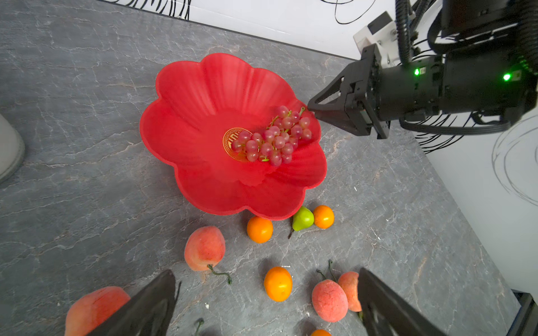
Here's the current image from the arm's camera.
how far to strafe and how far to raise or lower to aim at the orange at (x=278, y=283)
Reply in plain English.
1.3 cm right and 11.2 cm down should do it.
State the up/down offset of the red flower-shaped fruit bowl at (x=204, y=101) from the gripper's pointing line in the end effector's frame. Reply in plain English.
Offset is 4.6 cm up.
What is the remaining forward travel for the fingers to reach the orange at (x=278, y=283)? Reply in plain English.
Still 7.3 cm.
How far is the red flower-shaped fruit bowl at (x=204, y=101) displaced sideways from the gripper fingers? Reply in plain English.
9.4 cm left, roughly.
